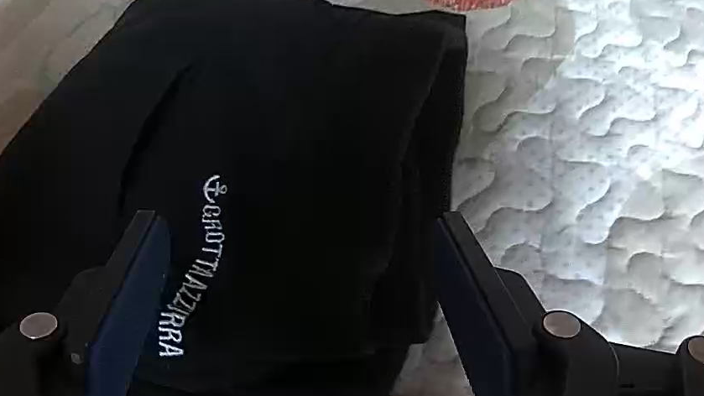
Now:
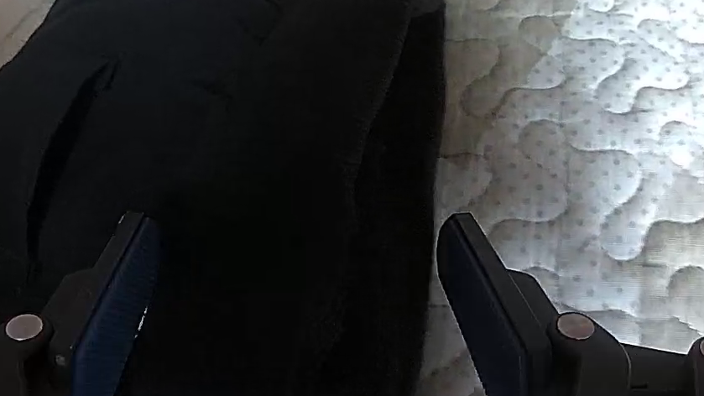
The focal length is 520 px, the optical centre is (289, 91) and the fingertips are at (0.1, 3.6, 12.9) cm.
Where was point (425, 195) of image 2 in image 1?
[445, 185]
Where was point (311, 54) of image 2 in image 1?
[371, 66]
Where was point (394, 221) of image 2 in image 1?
[422, 197]
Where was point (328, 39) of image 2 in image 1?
[384, 57]
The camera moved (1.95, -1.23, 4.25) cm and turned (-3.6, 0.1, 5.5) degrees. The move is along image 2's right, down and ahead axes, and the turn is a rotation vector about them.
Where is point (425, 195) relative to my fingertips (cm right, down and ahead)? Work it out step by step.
Same point in image 1: (445, 185)
Lens distortion: small
Without the rotation = (445, 185) rotated by (3.6, -0.1, -5.5) degrees = (449, 136)
Disparity in y = 136 - 195 = -59 px
Pixels from centre = 136 - 91 = 45 px
Depth = (focal length × move down - pixels from centre × move ahead) / disparity = (520 × (-1.23) - 45 × 4.25) / (-59) = (-639.6 - 191.25) / (-59) = -830.85 / (-59) = 14.1 cm
Right of the camera ≈ 3.9 cm
Down from the camera ≈ 3.0 cm
Offset = (right, down, depth) - fingertips = (3.9, 3.0, 14.1) - (0.1, 3.6, 12.9) = (3.8, -0.6, 1.2) cm
Between the fingers? maybe
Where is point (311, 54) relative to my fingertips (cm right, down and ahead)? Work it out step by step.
Same point in image 1: (371, 66)
Lens distortion: small
Without the rotation = (371, 66) rotated by (3.6, -0.1, -5.5) degrees = (366, 25)
Disparity in x = 366 - 311 = 55 px
Pixels from centre = 366 - 289 = 77 px
Depth = (focal length × move right - pixels from centre × move ahead) / disparity = (520 × 1.95 - 77 × 4.25) / 55 = (1014 - 327.25) / 55 = 686.75 / 55 = 12.5 cm
Right of the camera = (x - centre x) × depth / focal length = (311 - 289) × 12.5 / 520 = 0.5 cm
Down from the camera = (y - centre y) × depth / focal length = (54 - 91) × 12.5 / 520 = -0.9 cm
Offset = (right, down, depth) - fingertips = (0.5, -0.9, 12.5) - (0.1, 3.6, 12.9) = (0.4, -4.5, -0.4) cm
Between the fingers? no
